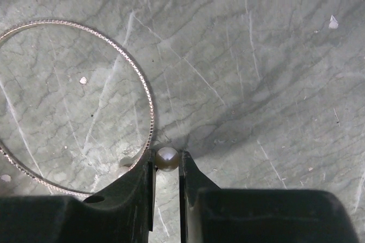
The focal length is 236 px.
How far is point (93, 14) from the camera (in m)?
0.118
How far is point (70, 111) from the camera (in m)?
0.141
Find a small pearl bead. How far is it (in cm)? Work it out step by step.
Pixel: (166, 158)
Edge pixels: (167, 146), (167, 170)
Span in the image = 170 - 146 = 24 px
True span ≈ 1.5 cm
Depth = focal length · true span / span in the image = 236 · 1.5 / 24 = 14.8 cm
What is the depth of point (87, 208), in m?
0.040
